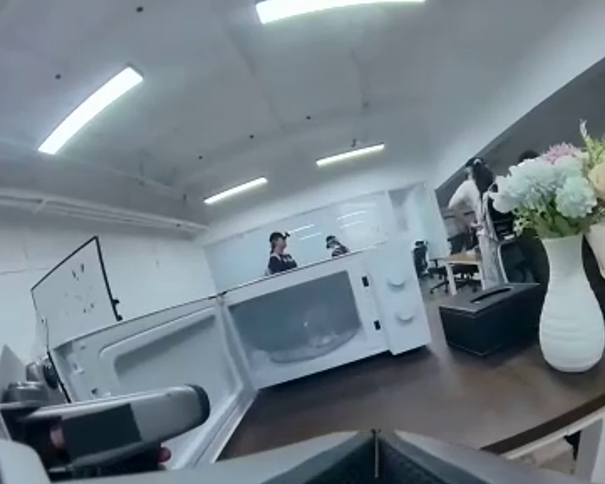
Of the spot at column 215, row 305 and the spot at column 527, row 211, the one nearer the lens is the spot at column 527, row 211.
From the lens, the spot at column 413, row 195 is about 5.250 meters away.
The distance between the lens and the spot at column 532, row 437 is 0.148 meters.
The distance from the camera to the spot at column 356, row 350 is 0.527 meters.
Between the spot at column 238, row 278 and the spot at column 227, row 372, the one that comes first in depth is the spot at column 227, row 372.
